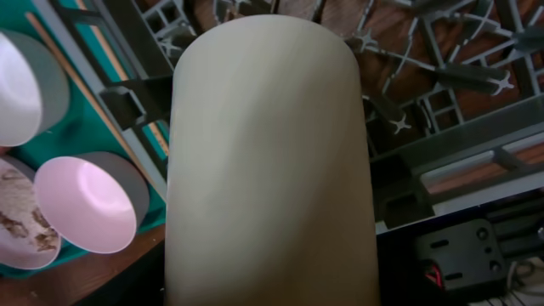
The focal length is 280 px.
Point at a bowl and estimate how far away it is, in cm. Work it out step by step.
Position in the image: (89, 185)
Opposite edges: (41, 211), (148, 196)
Apparent size = √((148 - 41)² + (211 - 196)²) = 108 px
True size ≈ 12.0 cm
Depth = focal length × true size / apparent size = 280 × 12.0 / 108 = 31.1 cm
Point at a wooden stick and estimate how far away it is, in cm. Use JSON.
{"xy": [38, 26], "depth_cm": 27.4}
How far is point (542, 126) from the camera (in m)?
0.178
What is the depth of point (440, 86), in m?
0.224
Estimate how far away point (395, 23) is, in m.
0.215
